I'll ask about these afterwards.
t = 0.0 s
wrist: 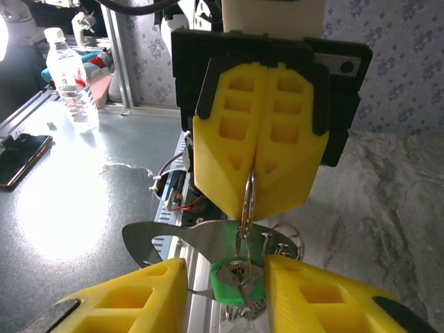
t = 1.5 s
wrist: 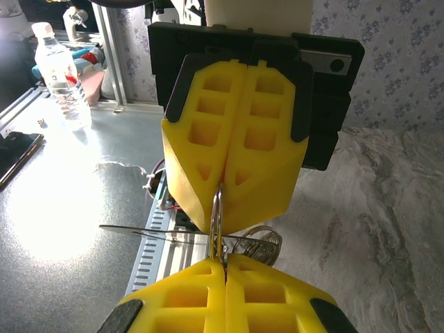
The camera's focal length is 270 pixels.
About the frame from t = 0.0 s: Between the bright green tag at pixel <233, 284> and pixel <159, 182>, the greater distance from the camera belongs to pixel <159, 182>.
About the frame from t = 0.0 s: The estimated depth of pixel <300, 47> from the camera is twelve centimetres.
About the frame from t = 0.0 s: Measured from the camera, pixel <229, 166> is nine centimetres away.
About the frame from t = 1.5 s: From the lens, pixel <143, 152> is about sixty-one centimetres away.
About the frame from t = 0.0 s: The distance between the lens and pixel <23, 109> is seventy-three centimetres.
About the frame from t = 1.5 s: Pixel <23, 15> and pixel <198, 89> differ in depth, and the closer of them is pixel <198, 89>.
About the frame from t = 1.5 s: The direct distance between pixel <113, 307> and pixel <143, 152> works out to thirty-three centimetres.
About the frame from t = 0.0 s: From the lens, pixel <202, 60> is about fourteen centimetres away.
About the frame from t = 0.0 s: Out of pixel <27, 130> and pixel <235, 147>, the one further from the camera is pixel <27, 130>.
